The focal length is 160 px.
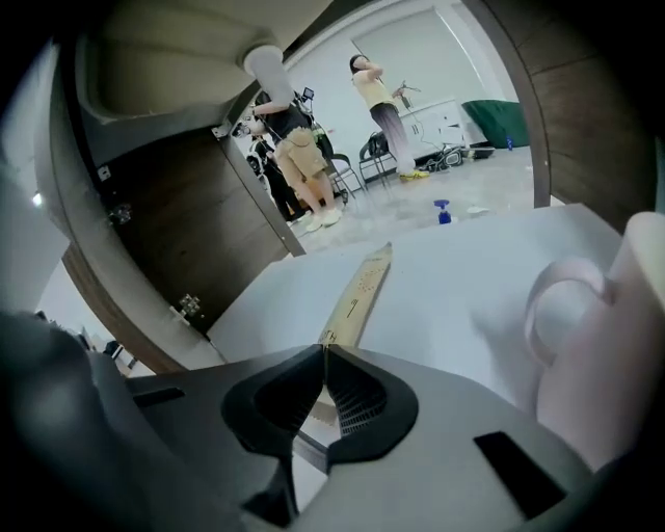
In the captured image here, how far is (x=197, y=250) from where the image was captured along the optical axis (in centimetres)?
33.2

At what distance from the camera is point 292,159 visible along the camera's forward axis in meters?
1.172

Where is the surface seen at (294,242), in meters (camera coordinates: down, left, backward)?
(-0.088, 0.134, -0.572)

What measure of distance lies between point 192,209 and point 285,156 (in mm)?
1147

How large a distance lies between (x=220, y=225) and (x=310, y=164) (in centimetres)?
107.5

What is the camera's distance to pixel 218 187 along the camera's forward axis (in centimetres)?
37.4

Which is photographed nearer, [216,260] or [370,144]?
[216,260]

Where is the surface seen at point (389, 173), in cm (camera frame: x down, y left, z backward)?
(-162.0, -101.5, -240.3)

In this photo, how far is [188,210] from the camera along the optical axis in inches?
12.34

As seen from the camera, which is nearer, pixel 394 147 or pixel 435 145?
pixel 394 147

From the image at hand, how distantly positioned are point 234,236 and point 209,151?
0.288m

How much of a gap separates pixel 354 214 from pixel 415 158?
1457 mm

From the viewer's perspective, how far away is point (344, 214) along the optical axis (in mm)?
1511

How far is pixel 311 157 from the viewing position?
113.3 cm

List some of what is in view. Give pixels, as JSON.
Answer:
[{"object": "white mug", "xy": [609, 343]}, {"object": "flat wooden strip", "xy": [361, 295]}, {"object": "white cabinet floor", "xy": [447, 248]}]

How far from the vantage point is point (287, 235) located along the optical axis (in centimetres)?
55.0

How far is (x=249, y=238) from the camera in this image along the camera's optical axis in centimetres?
44.5
